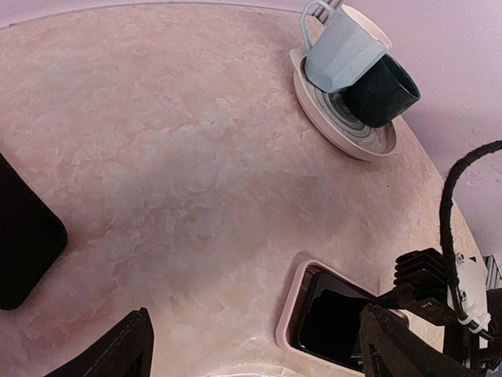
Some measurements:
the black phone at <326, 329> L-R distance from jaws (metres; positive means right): 0.06
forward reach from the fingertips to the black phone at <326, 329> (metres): 0.07
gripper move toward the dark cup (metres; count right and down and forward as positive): [0.18, -0.06, 0.28]
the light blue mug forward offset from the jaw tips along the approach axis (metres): 0.26
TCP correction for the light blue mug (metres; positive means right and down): [0.12, -0.12]
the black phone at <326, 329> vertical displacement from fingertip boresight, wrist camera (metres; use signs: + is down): 0.11
